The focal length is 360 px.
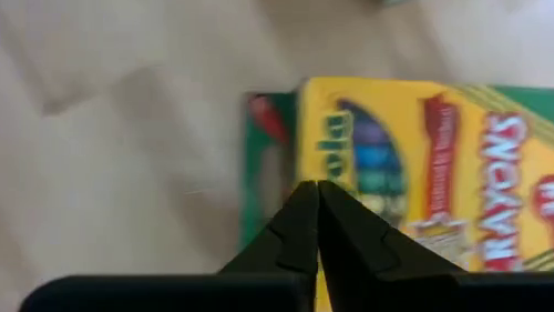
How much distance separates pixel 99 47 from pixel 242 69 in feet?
0.178

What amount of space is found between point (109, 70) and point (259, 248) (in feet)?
0.340

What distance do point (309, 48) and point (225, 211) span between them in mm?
71

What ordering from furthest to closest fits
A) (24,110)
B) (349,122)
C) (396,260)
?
(24,110) → (349,122) → (396,260)

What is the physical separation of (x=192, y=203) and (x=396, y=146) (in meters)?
0.077

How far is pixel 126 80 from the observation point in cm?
13.7

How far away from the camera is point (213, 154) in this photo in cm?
13.9

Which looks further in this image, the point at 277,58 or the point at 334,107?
the point at 277,58

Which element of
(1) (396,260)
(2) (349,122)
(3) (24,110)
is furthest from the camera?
(3) (24,110)

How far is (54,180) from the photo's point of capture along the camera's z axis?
0.448ft

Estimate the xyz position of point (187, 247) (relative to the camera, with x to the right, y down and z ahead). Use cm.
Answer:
(-3.3, 3.4, 13.9)

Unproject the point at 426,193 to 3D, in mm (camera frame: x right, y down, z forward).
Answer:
(47, 12, 112)

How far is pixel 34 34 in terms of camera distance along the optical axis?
135mm

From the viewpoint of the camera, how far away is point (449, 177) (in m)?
0.112

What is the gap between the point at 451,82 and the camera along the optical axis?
14.2 centimetres

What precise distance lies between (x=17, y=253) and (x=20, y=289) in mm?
13

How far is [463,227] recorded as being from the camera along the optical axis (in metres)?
0.113

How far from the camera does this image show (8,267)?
136mm

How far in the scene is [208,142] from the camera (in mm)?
138

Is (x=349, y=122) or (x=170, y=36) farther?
(x=170, y=36)

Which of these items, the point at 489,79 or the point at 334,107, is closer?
the point at 334,107

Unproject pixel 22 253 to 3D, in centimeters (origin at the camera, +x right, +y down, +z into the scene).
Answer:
(-9.3, 3.6, 13.6)

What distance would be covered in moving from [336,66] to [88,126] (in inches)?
3.81
